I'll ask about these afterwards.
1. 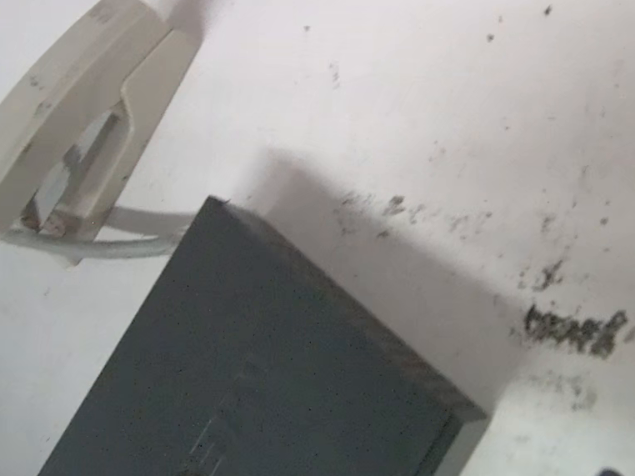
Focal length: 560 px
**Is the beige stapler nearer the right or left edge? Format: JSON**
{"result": "left"}

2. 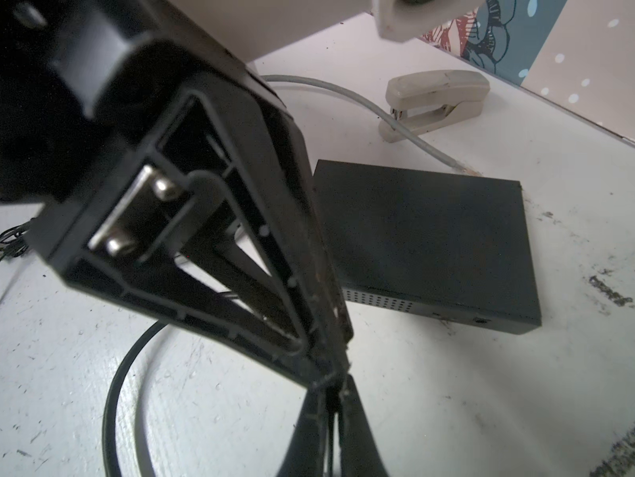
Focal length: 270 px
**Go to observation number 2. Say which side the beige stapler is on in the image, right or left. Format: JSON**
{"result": "right"}

